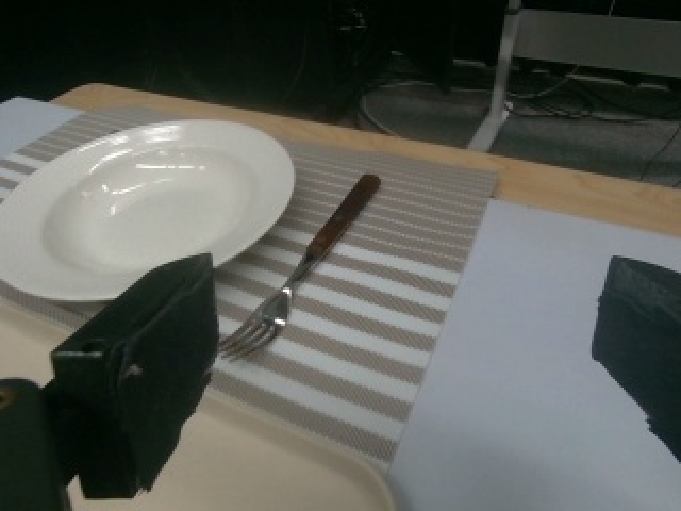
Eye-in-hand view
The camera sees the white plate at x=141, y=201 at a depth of thirty-eight centimetres.
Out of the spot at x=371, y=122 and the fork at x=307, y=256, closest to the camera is the fork at x=307, y=256.
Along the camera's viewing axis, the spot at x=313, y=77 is one hundred fifty-six centimetres out.
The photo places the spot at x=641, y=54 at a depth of one hundred thirty-three centimetres.
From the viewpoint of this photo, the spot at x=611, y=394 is twenty-four centimetres away.
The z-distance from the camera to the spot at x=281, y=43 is one hundred forty-seven centimetres.
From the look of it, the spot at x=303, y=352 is twenty-seven centimetres from the camera.
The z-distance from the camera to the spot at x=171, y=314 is seven centimetres.
